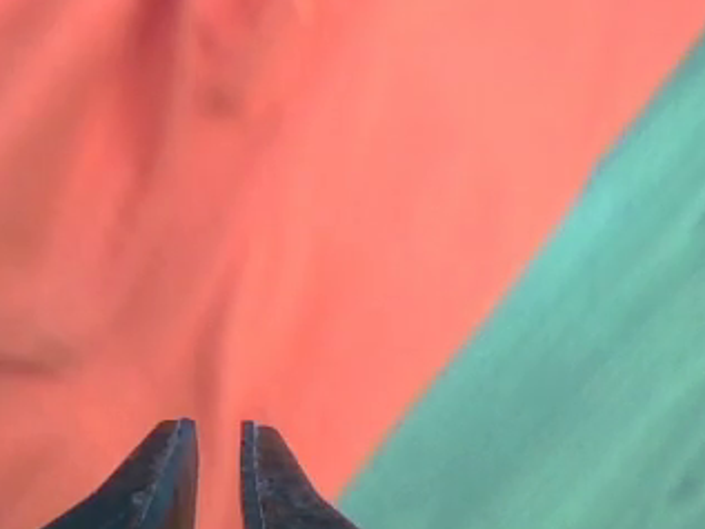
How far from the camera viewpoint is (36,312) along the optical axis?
191 millimetres

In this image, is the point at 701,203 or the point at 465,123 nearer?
the point at 465,123

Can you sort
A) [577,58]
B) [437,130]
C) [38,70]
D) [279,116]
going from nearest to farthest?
1. [38,70]
2. [279,116]
3. [437,130]
4. [577,58]

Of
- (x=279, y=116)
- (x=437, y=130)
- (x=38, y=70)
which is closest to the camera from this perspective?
(x=38, y=70)

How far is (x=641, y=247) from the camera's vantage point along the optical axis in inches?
11.19

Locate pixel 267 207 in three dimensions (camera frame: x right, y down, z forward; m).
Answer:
(-0.021, -0.014, 0.216)

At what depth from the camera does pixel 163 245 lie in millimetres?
207

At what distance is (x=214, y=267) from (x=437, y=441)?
0.304 ft

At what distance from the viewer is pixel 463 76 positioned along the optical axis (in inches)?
9.55

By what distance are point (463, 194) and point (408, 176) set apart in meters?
0.018

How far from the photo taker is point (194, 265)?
211 mm

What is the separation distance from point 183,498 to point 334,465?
0.346 feet

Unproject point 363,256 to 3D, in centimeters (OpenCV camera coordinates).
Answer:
(0.2, -0.2, 23.1)

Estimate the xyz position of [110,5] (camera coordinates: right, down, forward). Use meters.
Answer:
(-0.053, -0.056, 0.190)

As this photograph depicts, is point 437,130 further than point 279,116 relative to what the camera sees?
Yes

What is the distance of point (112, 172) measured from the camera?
0.639 ft

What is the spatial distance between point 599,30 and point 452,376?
0.356 ft

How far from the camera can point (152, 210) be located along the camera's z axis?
7.96 inches

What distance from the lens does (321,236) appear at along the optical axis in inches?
8.84

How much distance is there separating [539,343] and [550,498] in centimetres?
5.2

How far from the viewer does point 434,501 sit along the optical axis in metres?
0.264

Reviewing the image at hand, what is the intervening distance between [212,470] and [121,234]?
0.217 ft

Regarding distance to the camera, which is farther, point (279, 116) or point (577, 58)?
point (577, 58)
